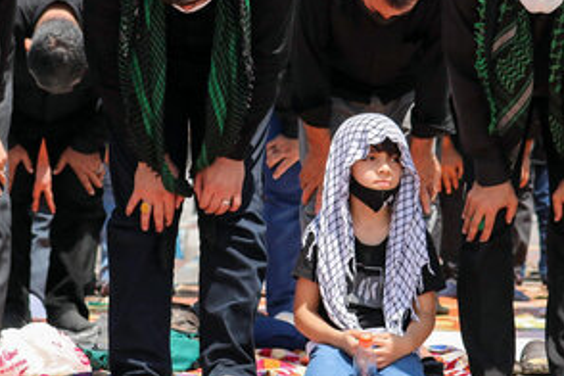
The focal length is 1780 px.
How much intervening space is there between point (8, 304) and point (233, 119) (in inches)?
105

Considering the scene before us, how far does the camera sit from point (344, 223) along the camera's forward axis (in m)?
6.13

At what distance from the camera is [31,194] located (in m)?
8.08

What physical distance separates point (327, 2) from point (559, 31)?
1.67m

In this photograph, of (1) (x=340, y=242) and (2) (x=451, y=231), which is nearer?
(1) (x=340, y=242)

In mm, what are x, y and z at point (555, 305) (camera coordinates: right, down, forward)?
(885, 381, 5847)

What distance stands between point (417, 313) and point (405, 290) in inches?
4.2

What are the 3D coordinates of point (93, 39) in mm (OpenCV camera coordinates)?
(-627, -493, 5863)

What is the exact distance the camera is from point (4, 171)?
21.5ft

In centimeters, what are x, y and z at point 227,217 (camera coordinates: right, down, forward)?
(-19, 10, 605)

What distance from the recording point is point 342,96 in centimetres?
751

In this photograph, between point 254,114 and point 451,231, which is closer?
point 254,114

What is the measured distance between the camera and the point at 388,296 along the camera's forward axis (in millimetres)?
6121

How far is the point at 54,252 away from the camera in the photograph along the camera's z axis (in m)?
8.35

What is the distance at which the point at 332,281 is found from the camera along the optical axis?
6.08 m

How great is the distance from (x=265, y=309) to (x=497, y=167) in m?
3.22

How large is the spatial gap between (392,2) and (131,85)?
51.0 inches

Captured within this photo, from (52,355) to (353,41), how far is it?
5.73 feet

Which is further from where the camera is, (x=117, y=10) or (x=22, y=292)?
(x=22, y=292)

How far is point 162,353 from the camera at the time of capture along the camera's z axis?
6.06 m

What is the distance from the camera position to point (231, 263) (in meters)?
6.06
